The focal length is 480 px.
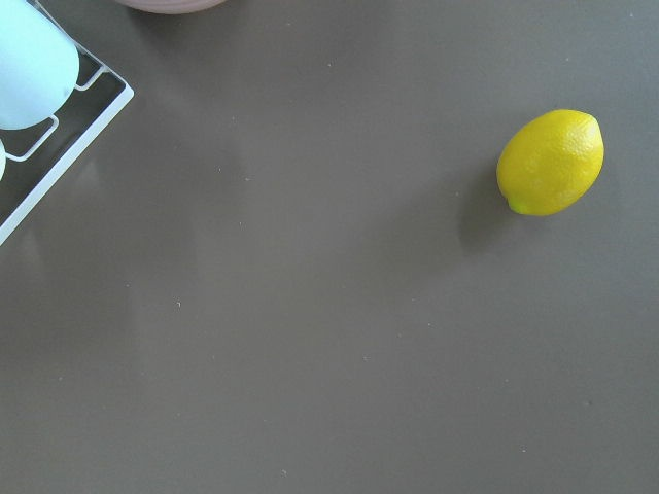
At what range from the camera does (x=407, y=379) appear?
0.37 meters

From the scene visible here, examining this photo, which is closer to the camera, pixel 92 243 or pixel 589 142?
pixel 589 142

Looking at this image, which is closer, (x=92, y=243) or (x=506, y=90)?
(x=92, y=243)

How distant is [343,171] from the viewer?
15.25 inches

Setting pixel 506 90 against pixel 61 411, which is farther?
pixel 506 90

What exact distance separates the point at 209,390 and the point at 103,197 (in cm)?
17.2

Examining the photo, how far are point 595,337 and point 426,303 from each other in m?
0.14

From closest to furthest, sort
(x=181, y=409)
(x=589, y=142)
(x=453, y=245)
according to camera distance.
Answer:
(x=589, y=142) < (x=181, y=409) < (x=453, y=245)

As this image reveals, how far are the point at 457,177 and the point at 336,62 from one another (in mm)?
139

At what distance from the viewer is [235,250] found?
1.235 feet

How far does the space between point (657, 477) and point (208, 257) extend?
39.0 centimetres

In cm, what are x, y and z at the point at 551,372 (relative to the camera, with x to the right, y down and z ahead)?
(17.4, 9.6, 37.6)

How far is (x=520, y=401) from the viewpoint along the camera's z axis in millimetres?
372

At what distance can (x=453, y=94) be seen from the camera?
1.309 ft

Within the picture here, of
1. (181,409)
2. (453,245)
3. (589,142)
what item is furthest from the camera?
(453,245)

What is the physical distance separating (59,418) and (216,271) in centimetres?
15.9

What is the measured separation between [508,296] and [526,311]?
1.8 cm

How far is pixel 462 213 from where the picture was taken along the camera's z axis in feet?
1.27

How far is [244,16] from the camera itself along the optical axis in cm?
39.9

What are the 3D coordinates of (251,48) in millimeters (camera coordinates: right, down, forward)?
(-65, -166, 396)

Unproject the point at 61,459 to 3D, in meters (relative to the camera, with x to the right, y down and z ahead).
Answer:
(-0.199, 0.156, 0.353)

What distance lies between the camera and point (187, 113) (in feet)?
1.27

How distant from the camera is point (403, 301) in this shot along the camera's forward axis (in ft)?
1.24
